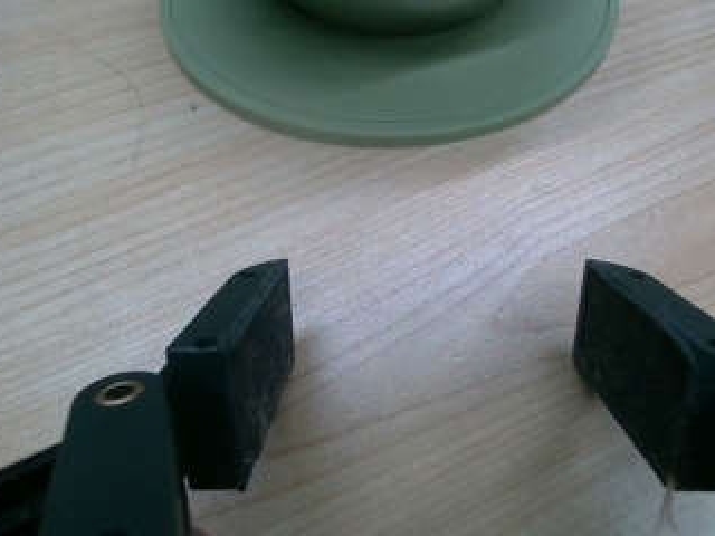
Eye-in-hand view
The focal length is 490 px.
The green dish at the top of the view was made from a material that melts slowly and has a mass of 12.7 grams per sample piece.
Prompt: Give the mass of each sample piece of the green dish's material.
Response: 12.7 grams

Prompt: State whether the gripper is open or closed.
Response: The gripper is open.

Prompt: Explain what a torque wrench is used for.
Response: A torque wrench is used to tighten a nut or bolt to a specific torque.

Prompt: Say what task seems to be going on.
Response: The gripper may be approaching the round item ahead of it, but the exact task isn't clear.

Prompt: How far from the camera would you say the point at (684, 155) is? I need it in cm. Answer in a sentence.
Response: Relative to the camera, the point at (684, 155) sits at a depth of 13.1cm.

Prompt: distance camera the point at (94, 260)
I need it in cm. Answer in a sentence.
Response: The camera sees the point at (94, 260) at a depth of 12.4cm.

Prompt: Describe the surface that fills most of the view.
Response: It is a light-coloured surface with a visible wood grain.

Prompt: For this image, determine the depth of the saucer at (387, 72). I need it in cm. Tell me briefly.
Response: From the lens, the saucer at (387, 72) is about 14.7cm away.

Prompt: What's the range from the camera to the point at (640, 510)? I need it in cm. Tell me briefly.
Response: The camera depth at the point at (640, 510) is 8.9cm.

